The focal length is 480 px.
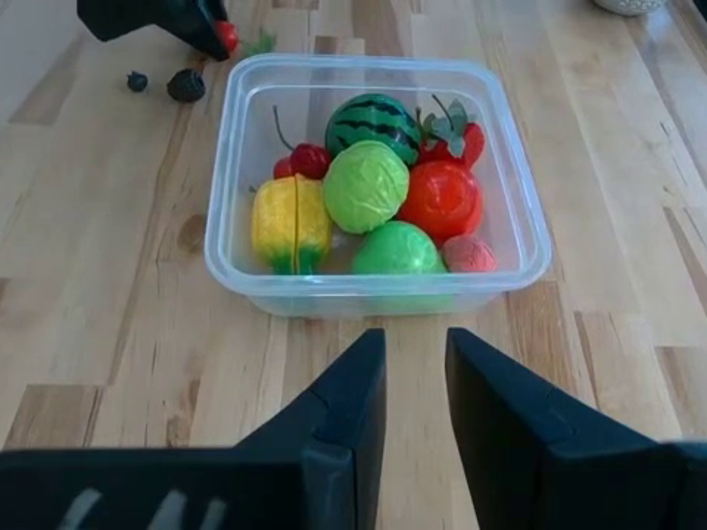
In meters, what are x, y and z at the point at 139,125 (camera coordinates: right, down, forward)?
(-0.159, -0.104, 0.364)

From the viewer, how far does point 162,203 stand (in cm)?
32.6

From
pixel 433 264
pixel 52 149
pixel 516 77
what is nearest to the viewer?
pixel 433 264

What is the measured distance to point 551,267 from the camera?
319 millimetres

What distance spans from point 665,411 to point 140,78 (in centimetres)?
43.1

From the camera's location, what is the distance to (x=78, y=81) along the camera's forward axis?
0.386 metres

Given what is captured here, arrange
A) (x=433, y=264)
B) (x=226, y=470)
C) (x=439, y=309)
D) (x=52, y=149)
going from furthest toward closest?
(x=52, y=149) > (x=439, y=309) > (x=433, y=264) > (x=226, y=470)

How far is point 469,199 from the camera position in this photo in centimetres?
28.3

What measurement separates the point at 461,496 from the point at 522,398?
0.196 m

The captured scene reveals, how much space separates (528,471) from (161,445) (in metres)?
0.227

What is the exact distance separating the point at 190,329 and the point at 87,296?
6.5 centimetres

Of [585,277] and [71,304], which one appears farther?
[585,277]

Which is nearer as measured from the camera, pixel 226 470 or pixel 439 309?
pixel 226 470

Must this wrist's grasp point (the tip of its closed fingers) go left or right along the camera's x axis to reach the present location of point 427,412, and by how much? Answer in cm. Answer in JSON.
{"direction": "right", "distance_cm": 2.6}

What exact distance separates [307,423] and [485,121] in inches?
11.31

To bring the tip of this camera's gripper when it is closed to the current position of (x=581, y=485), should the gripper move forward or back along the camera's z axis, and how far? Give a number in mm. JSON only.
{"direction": "back", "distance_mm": 60}

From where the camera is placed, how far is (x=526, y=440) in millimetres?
61

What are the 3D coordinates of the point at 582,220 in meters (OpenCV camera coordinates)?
(0.167, -0.033, 0.343)

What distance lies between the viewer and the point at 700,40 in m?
0.490

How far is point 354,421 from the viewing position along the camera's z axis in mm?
65

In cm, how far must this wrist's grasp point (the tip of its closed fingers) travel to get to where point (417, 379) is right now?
17.0

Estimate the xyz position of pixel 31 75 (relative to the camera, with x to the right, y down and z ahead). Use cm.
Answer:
(-25.3, -14.9, 38.6)

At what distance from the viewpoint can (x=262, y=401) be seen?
0.258 meters

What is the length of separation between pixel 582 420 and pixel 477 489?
0.028 meters

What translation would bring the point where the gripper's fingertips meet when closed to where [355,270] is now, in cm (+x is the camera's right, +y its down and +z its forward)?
(-1.3, -1.7, 15.4)

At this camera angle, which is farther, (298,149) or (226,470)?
(298,149)

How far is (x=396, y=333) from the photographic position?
285 millimetres
